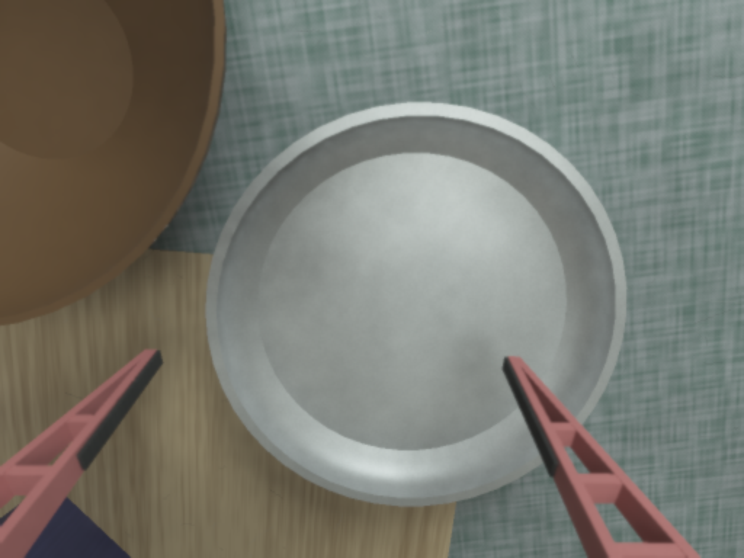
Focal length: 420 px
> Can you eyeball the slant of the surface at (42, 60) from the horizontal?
0 deg
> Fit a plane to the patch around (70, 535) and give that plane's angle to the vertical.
0 deg
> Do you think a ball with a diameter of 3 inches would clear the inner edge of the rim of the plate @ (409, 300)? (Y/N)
Y
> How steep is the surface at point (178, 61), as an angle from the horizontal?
41 deg
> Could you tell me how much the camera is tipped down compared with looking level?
78 deg
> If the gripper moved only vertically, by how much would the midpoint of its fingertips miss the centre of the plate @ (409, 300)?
1 inch
